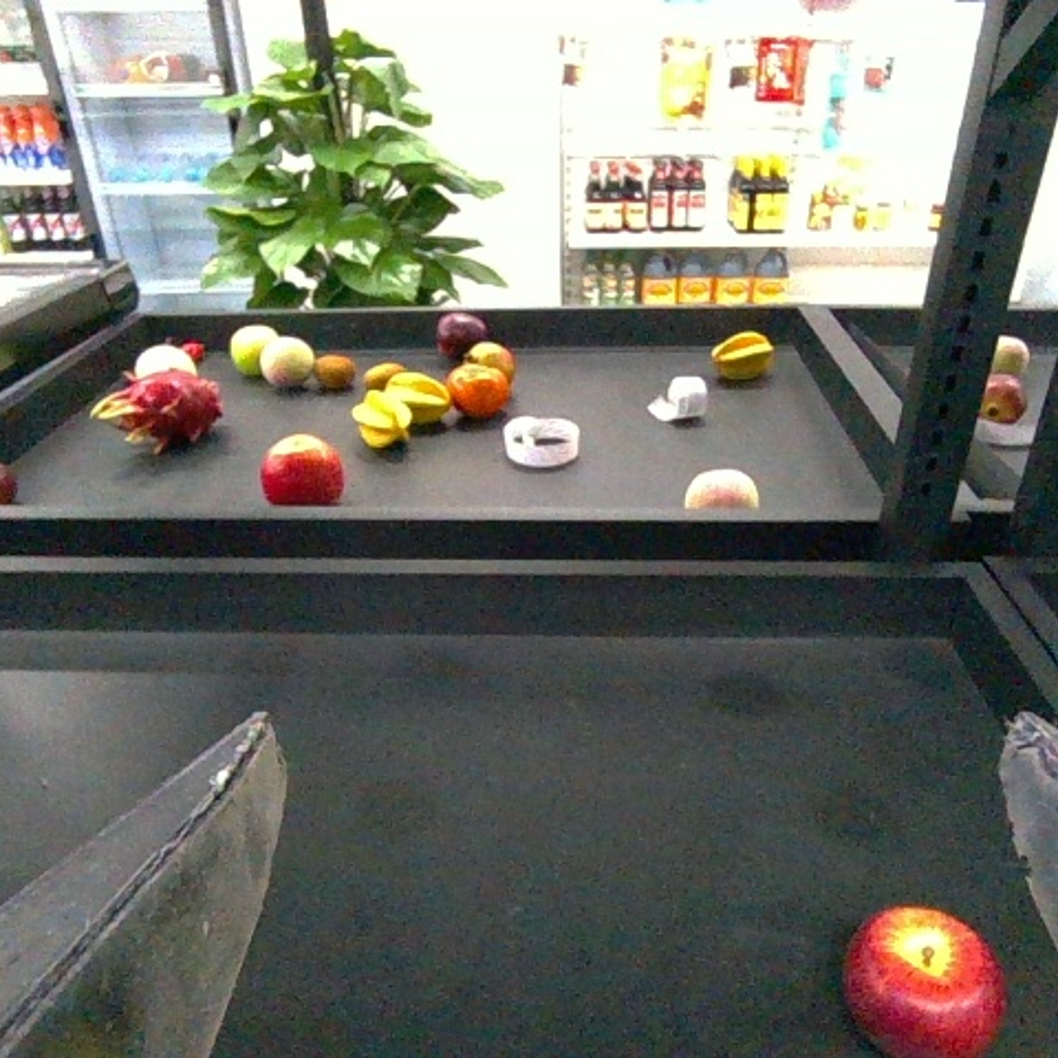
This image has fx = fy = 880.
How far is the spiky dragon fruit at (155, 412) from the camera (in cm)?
122.3
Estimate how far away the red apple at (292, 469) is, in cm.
98.9
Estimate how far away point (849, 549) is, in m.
0.86
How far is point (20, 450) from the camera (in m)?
1.18
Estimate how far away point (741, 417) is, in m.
1.23
